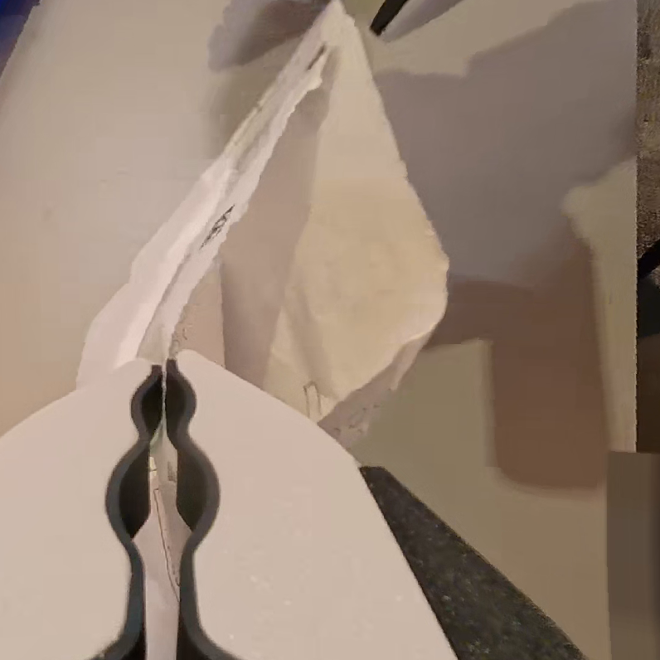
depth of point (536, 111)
397 mm
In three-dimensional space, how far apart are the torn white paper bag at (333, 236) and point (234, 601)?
111 mm
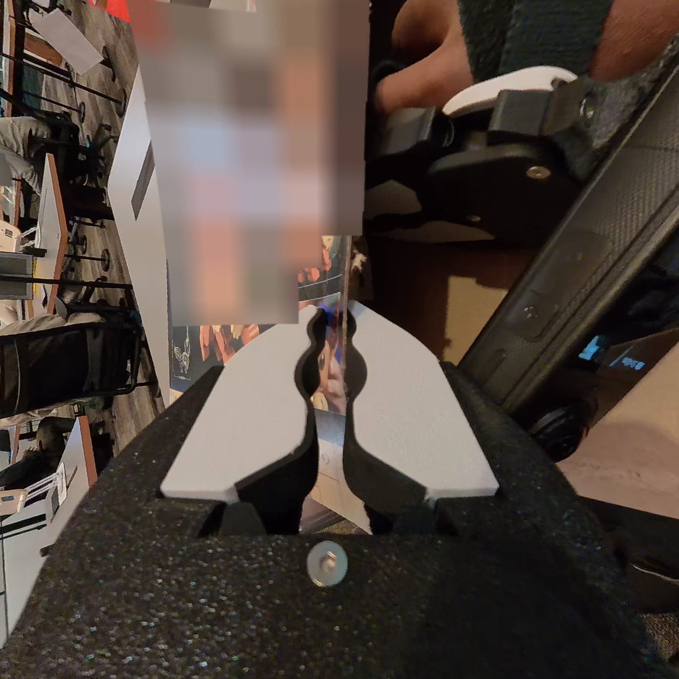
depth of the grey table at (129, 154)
604 mm
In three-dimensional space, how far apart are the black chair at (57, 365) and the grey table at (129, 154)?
1711 mm
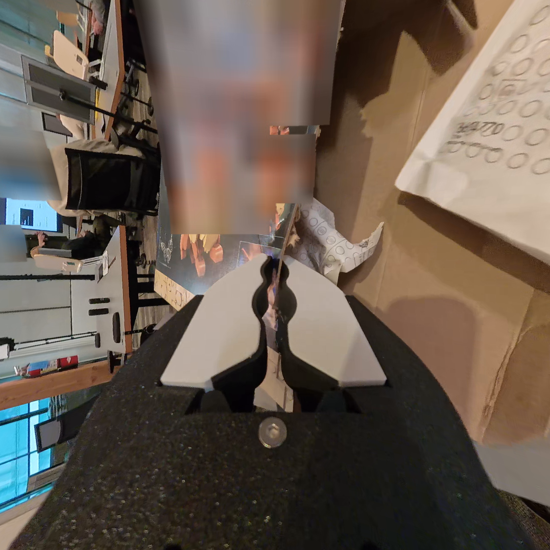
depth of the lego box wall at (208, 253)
185 mm
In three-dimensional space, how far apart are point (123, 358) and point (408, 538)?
2010 mm
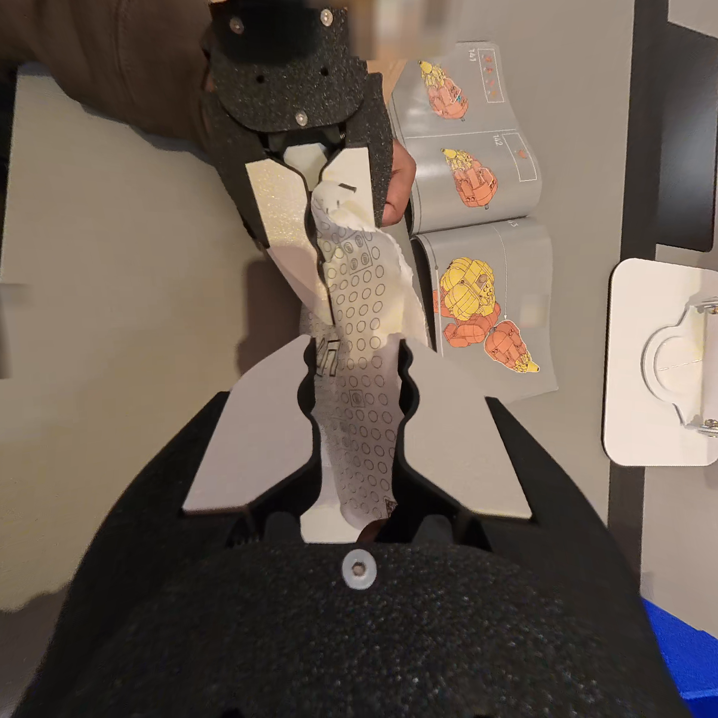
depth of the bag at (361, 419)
155 mm
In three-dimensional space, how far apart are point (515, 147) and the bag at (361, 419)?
303 mm
